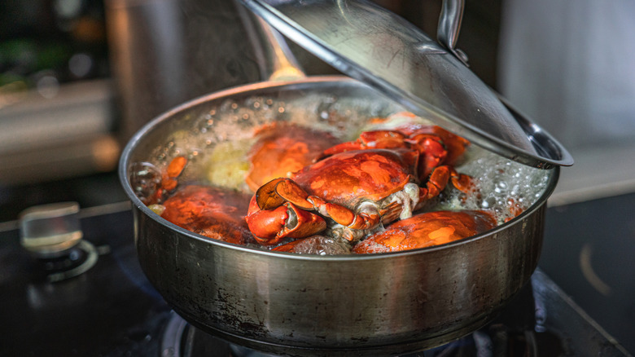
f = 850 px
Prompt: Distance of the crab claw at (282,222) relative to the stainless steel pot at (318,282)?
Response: 7.9 cm

